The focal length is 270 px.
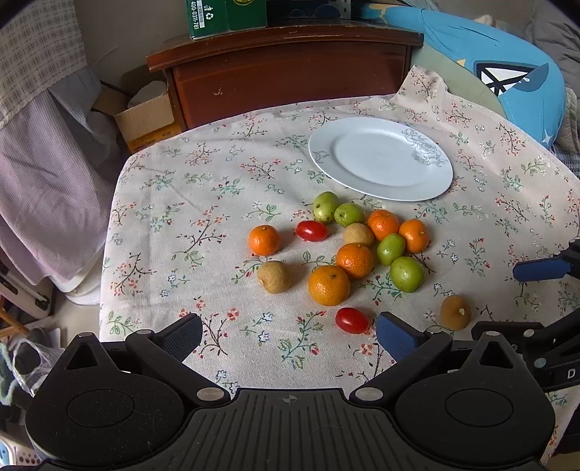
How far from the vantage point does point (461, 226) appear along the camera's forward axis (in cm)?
26.7

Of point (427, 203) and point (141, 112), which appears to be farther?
point (141, 112)

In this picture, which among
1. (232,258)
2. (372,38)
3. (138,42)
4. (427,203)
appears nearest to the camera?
(232,258)

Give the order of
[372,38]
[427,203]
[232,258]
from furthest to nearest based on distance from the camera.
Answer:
[372,38]
[427,203]
[232,258]

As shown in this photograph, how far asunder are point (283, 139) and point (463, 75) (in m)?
0.340

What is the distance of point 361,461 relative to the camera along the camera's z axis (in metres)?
0.038

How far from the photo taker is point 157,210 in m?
0.308

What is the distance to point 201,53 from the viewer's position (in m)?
0.298

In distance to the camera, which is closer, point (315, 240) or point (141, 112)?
point (315, 240)

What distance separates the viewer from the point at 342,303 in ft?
0.729

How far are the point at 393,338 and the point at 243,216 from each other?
22.2 centimetres

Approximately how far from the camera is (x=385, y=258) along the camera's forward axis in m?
0.233

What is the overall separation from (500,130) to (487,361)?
411mm

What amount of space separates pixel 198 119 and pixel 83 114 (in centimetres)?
24.4

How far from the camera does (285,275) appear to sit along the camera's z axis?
223 millimetres

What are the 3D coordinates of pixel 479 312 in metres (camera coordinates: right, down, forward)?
(0.175, 0.058, 0.202)

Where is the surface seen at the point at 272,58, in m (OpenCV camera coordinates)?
(-0.029, -0.304, 0.351)

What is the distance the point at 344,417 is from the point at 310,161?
1.090ft

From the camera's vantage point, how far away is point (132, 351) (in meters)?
0.076

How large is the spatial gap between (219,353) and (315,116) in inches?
14.86

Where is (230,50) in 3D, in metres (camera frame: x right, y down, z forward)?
(-0.089, -0.292, 0.310)

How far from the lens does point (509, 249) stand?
0.791 feet

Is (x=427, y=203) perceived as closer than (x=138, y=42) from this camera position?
Yes
